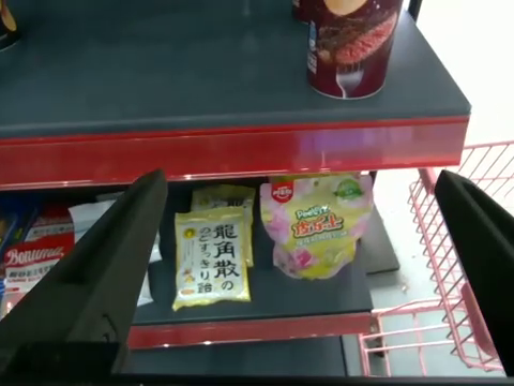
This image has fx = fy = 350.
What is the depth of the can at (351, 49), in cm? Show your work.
Physical size ≈ 5.9 cm
Opposite edges: (308, 49), (390, 49)
Size in pixels = 390 − 308 = 82 px
Distance = focal length × physical size / size in pixels = 350 × 5.9 / 82 = 25.2 cm
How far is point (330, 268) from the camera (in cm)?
60.9
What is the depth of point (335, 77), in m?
0.267
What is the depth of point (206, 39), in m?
0.359
